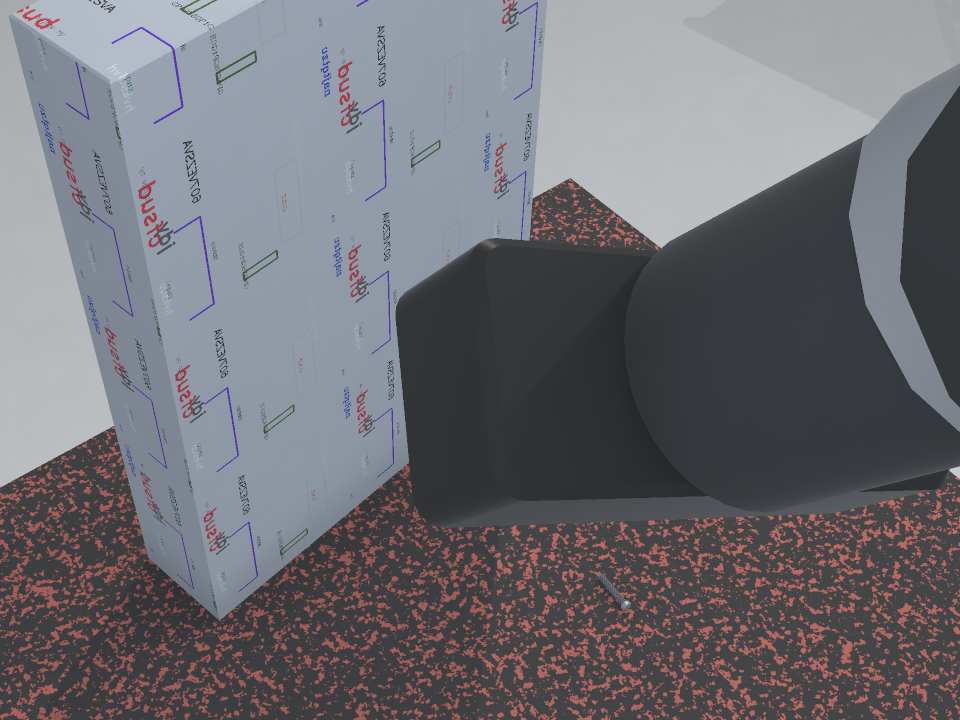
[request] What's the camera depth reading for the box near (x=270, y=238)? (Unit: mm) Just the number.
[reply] 513
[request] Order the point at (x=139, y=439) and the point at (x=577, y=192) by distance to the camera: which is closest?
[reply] point at (x=139, y=439)
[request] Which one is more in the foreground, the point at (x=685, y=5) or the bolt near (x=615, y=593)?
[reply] bolt near (x=615, y=593)
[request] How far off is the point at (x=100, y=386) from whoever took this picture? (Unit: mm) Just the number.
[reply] 1692
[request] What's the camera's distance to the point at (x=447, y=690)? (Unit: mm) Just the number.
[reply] 614
